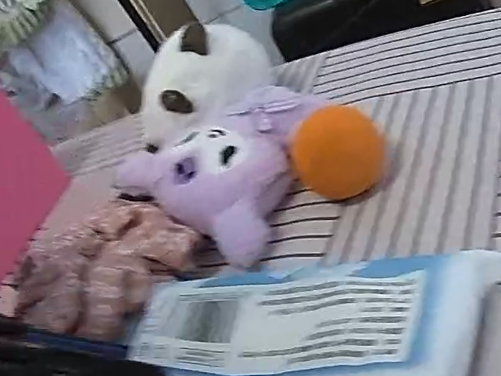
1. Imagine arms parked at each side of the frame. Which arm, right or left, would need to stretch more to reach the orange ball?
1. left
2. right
1. left
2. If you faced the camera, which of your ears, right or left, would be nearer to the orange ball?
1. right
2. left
2. left
